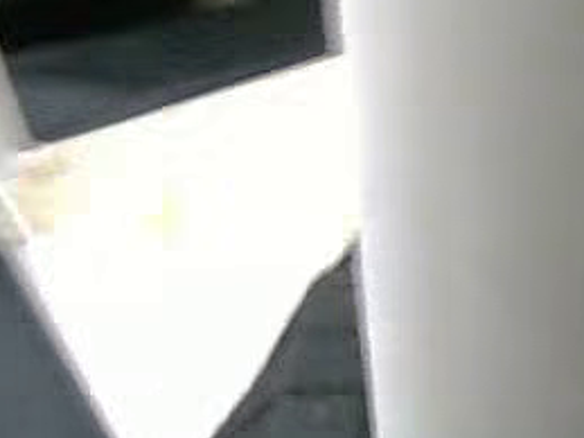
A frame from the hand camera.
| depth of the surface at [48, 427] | 418 millimetres |
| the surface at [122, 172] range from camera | 523 millimetres |
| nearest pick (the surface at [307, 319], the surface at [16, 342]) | The surface at [307, 319] |
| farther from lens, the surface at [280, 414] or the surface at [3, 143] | The surface at [3, 143] |
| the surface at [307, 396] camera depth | 69 millimetres |
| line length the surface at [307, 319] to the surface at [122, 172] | 456 millimetres |
